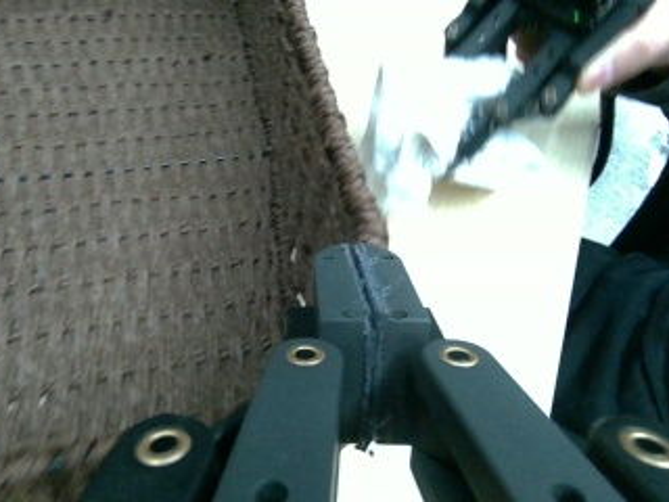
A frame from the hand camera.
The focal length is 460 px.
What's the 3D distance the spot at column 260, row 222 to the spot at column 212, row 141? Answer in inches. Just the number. 2.6
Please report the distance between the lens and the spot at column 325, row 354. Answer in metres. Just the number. 0.072
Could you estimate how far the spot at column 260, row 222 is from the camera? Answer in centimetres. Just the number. 26.3
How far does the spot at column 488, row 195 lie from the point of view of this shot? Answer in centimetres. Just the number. 32.5
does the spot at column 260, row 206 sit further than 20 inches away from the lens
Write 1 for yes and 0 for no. 0
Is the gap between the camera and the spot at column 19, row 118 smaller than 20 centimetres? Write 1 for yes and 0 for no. 0
